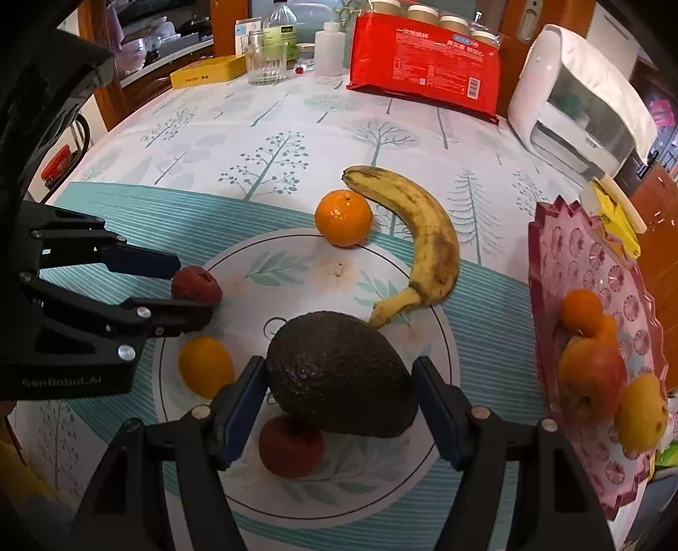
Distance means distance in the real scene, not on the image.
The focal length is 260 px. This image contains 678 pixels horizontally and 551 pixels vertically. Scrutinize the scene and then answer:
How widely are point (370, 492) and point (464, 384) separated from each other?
92 millimetres

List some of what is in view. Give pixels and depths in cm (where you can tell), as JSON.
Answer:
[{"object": "round white mat", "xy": [297, 262], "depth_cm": 18.2}, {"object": "pink fruit tray", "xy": [593, 339]}, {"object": "glass", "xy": [266, 63]}, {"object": "yellow box", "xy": [207, 71]}, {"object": "white appliance", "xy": [580, 110]}, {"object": "dark avocado", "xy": [343, 372], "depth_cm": 9.7}]

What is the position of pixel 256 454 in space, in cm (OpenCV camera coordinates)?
(-4.8, 9.3, 12.2)

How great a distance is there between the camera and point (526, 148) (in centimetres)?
33.8

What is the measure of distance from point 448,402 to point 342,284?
11.4 centimetres

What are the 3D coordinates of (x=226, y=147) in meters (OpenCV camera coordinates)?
(-0.131, -0.167, 0.246)

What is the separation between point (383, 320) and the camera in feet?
0.496

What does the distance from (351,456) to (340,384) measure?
67 millimetres

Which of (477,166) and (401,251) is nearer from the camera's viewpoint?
(401,251)

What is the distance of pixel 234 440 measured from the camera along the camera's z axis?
67 mm

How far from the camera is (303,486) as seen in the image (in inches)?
4.57

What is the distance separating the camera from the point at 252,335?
155 millimetres

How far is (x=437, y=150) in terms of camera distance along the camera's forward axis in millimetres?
275

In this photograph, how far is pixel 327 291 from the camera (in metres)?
0.174

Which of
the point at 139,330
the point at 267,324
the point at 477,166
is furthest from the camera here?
the point at 477,166

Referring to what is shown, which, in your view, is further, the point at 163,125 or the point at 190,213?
the point at 163,125

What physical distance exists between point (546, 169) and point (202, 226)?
0.534 m

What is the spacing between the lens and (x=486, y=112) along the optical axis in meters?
0.351
